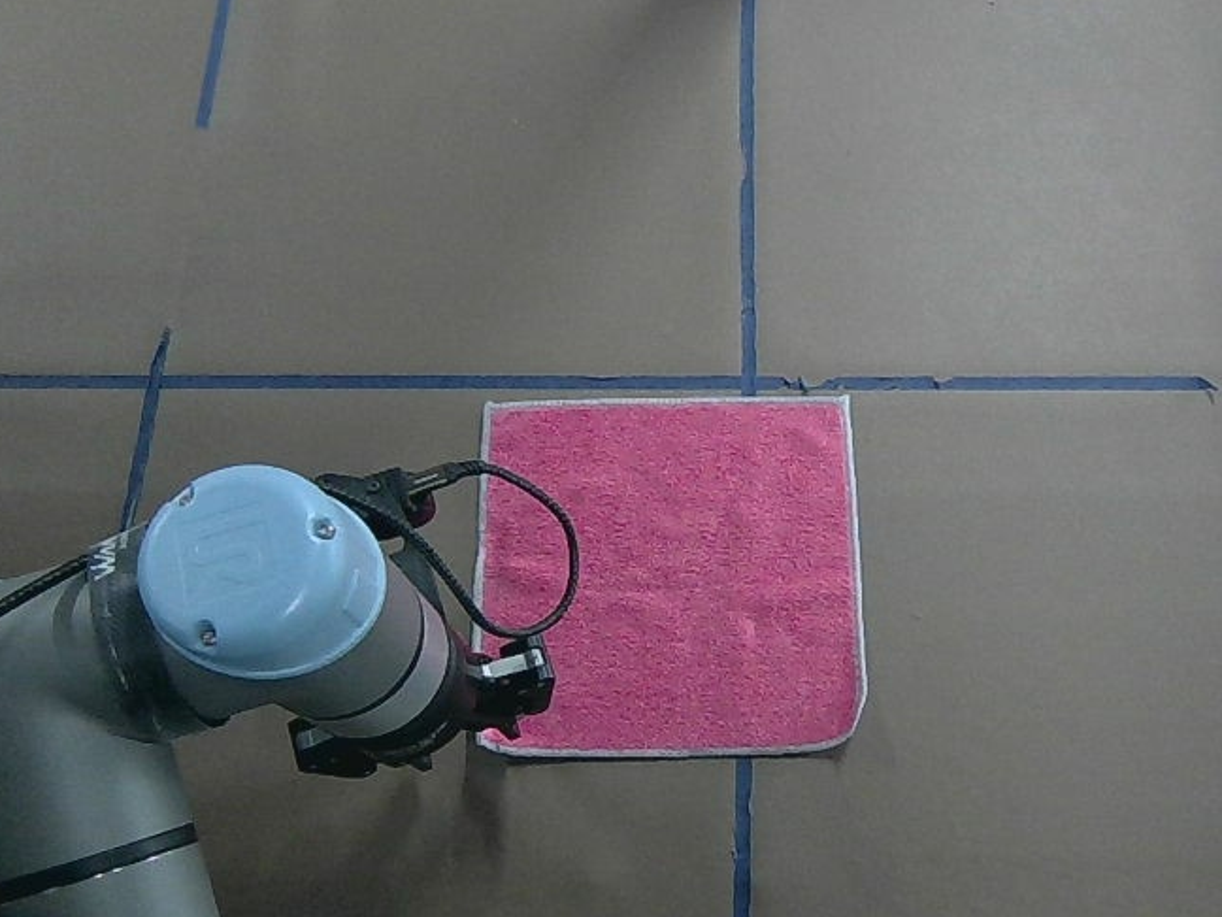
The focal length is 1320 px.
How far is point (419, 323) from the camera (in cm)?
91.1
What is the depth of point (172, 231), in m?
0.933
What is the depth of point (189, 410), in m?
0.889
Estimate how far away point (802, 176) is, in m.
0.957
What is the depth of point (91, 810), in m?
0.481
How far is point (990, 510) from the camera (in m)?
0.863
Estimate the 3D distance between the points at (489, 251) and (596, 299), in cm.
8.6
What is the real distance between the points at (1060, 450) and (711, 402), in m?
0.237
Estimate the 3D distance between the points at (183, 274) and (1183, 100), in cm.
73.4
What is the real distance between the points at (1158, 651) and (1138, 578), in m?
0.052
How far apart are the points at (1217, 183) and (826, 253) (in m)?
0.290
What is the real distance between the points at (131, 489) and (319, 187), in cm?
25.3
